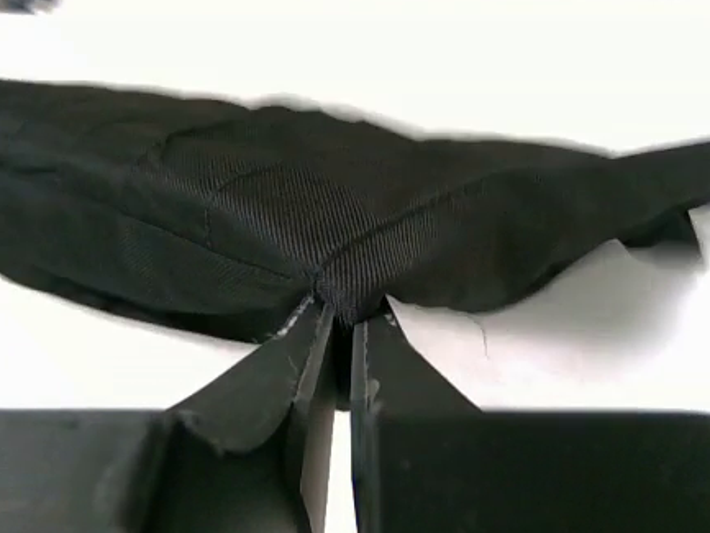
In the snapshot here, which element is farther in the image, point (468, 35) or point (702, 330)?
point (468, 35)

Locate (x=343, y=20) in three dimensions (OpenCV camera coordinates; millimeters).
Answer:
(-10, -221, 565)

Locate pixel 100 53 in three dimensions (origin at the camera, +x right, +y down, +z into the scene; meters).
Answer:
(-0.283, -0.237, 0.709)

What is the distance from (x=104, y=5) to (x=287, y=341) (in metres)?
0.735

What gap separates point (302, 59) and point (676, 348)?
390mm

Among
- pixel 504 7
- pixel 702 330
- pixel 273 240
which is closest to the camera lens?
pixel 273 240

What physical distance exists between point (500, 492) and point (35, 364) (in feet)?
2.429

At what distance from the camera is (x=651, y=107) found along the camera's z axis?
0.435 metres

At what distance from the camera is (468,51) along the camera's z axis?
0.505m

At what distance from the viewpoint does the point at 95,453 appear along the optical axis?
0.034 metres

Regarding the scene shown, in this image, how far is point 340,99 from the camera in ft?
1.816

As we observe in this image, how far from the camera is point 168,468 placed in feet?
0.135

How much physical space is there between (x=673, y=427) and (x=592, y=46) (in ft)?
1.593

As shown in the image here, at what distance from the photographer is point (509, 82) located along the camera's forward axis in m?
0.485

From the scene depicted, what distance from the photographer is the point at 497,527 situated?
0.104 ft

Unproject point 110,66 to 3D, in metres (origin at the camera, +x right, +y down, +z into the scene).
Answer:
(-0.267, -0.219, 0.697)

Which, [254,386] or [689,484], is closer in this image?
[689,484]

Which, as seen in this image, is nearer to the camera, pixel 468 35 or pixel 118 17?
pixel 468 35

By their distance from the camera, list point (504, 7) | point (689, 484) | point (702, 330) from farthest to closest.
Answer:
point (504, 7), point (702, 330), point (689, 484)

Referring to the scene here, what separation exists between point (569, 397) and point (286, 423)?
1.317ft

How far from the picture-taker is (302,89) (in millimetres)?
573

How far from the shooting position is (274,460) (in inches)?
2.54
